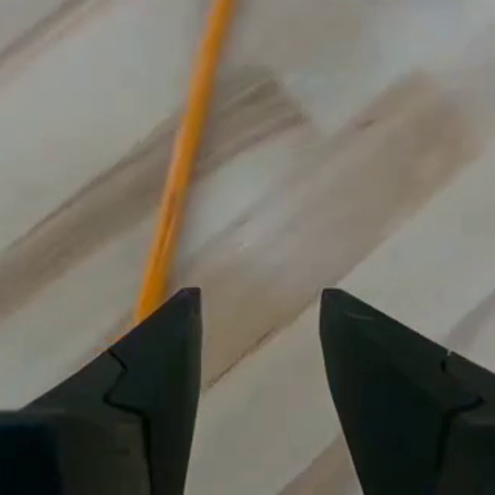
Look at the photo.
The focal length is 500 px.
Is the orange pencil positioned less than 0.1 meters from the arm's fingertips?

Yes.

